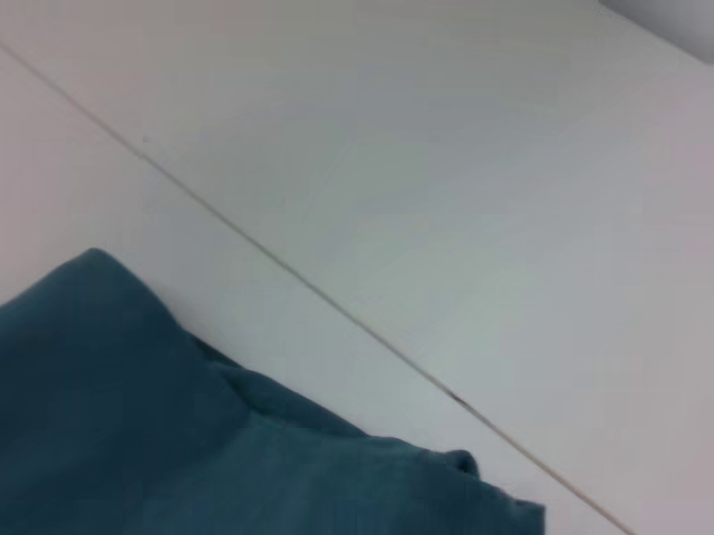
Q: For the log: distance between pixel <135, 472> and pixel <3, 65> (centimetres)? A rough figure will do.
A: about 33 centimetres
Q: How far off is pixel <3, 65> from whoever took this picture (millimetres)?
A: about 475 millimetres
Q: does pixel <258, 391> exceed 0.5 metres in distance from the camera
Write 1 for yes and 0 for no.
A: 0
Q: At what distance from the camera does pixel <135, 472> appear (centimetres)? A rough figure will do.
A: about 29 centimetres
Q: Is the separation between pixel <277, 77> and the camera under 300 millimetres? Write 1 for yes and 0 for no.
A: 0
